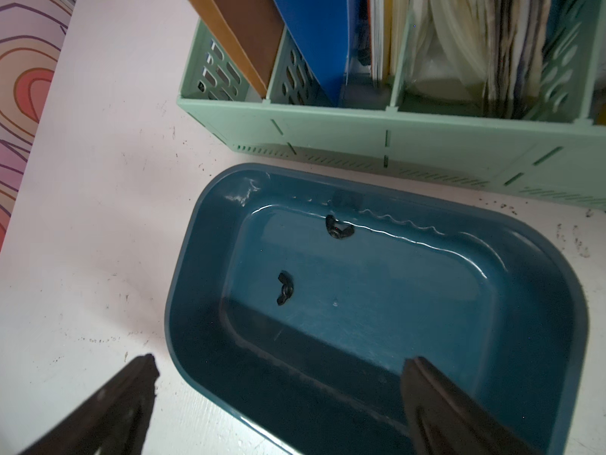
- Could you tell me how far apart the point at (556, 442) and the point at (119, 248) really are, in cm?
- About 40.3 centimetres apart.
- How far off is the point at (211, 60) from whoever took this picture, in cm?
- It's roughly 21.9 centimetres from the lens.
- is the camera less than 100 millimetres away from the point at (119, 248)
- No
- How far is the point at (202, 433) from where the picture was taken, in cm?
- 24.6 centimetres, roughly.
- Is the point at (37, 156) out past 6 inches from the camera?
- Yes
